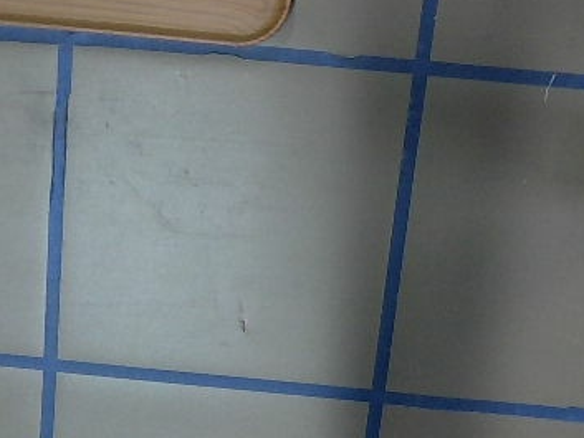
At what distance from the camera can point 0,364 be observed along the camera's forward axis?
1.825ft

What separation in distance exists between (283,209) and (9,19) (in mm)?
227

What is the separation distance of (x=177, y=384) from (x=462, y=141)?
10.53 inches

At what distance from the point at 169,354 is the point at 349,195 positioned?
6.87 inches

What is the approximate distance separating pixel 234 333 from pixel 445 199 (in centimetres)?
17.8

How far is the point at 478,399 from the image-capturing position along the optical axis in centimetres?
57.2

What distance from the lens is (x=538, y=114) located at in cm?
52.7

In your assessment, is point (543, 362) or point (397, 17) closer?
point (397, 17)

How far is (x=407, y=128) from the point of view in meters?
0.526

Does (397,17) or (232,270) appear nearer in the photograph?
(397,17)

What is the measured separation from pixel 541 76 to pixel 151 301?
31.1 centimetres

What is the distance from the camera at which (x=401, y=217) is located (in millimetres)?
540

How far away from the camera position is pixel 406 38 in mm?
512

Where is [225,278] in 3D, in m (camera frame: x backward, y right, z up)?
(-0.546, -0.047, -0.042)

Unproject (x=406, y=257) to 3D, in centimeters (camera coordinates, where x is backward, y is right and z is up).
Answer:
(-54.7, 8.0, -2.7)

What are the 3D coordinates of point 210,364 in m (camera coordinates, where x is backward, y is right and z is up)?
(-0.561, -0.059, -0.106)

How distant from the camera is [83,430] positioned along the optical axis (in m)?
0.569

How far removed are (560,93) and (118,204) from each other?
1.020 feet

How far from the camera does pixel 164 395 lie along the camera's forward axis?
1.852 feet

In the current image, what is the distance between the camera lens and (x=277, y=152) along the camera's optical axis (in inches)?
20.76

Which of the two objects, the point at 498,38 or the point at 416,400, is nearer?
the point at 498,38
